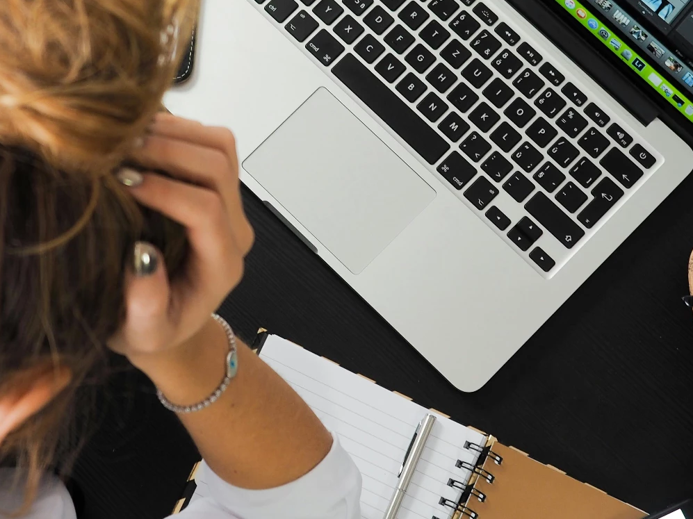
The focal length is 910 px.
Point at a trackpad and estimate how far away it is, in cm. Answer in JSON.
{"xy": [338, 180], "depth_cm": 61.4}
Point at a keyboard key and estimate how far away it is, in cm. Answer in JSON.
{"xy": [390, 109], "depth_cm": 61.8}
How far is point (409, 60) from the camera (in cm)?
62.2
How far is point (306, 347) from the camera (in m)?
0.605
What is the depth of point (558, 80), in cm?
62.0
